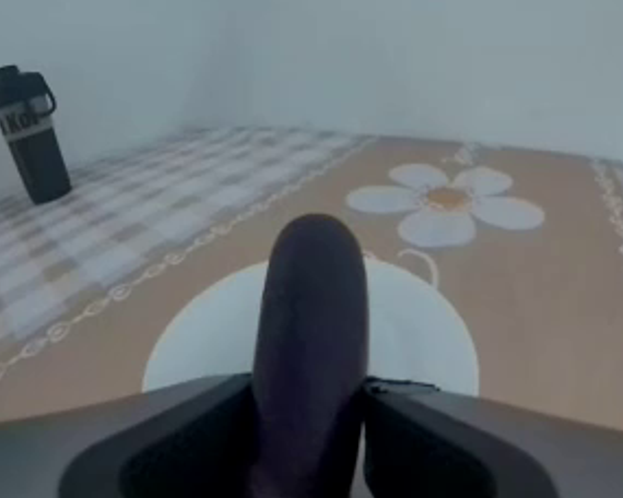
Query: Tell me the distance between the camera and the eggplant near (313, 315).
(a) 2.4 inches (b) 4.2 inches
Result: b
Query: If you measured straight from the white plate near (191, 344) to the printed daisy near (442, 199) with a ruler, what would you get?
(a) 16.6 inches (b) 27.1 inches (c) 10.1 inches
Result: c
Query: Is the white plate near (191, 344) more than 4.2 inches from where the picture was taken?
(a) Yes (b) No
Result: a
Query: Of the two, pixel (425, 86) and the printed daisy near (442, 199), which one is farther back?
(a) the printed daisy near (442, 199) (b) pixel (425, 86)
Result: b
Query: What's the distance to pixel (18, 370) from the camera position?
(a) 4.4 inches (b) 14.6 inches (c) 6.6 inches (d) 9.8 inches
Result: c
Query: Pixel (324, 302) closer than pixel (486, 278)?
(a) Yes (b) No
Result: a
